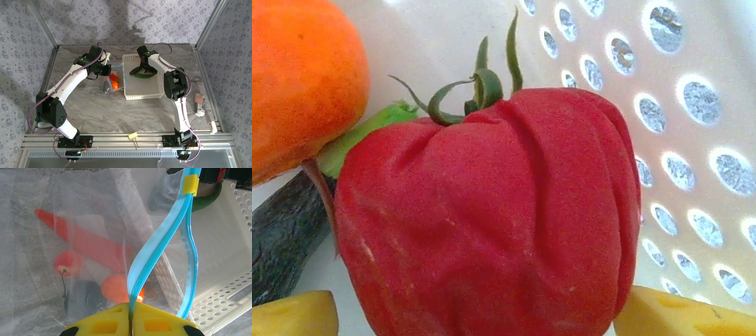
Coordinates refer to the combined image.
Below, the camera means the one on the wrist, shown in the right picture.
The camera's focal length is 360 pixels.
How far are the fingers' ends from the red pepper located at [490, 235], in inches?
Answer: 1.4 in.
